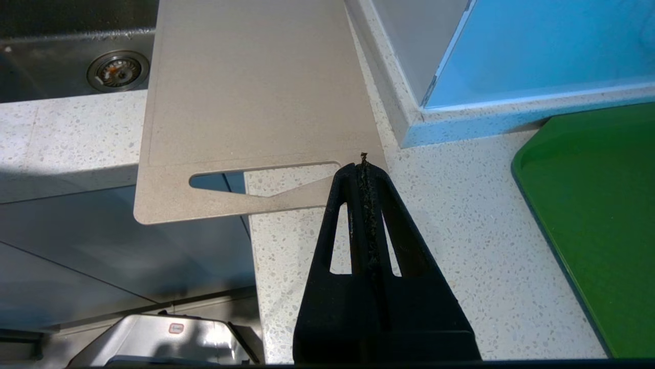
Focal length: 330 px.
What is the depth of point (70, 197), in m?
0.347
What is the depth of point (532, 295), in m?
0.275
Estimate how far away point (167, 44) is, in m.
0.379
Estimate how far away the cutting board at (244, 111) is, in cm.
34.3
